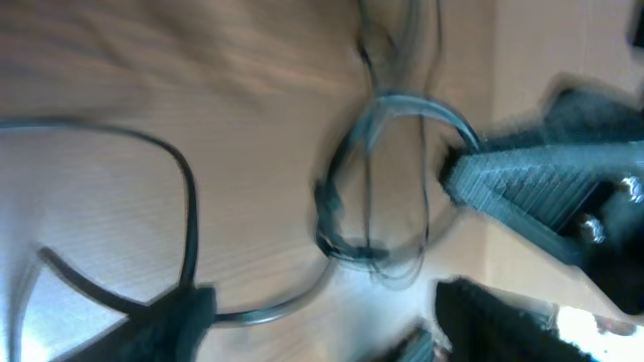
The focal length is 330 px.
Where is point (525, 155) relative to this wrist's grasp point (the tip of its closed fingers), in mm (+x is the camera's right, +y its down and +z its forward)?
(73, -43, 22)

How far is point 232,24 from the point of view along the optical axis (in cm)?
26.2

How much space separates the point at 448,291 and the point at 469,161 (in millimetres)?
50

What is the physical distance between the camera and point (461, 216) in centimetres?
69.0

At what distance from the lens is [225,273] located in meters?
0.28

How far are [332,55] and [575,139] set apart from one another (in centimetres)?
27.4

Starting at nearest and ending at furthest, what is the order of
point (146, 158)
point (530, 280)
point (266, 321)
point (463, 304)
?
point (463, 304) → point (146, 158) → point (266, 321) → point (530, 280)

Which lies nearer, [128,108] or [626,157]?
[626,157]

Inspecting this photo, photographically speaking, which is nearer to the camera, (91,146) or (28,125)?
(28,125)

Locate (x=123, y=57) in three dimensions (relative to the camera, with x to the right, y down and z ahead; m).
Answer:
(-0.129, -0.080, 0.208)

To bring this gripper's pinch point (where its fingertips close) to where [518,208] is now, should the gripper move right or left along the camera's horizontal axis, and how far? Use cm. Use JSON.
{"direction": "right", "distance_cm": 7.8}

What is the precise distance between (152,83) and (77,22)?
0.05 meters

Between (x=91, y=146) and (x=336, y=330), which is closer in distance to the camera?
(x=91, y=146)

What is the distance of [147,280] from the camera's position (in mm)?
232

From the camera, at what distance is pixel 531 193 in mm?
128

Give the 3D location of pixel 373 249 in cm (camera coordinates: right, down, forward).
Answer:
(6.8, 9.4, 45.1)

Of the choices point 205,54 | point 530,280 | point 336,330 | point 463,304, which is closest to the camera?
point 463,304

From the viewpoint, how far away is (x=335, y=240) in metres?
0.39

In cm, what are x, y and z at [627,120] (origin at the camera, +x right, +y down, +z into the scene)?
(12.0, -2.4, 12.8)

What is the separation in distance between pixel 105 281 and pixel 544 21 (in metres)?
0.84

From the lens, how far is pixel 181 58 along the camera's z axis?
0.23 m

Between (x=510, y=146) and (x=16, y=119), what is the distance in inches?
9.55

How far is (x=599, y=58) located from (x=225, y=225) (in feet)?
2.44

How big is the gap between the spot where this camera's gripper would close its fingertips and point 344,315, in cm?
35.0

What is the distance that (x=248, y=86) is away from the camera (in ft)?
0.91

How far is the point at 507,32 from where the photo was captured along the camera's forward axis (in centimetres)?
70.9

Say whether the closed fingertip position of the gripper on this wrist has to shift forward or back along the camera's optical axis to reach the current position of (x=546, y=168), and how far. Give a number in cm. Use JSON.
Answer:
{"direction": "forward", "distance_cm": 2.3}
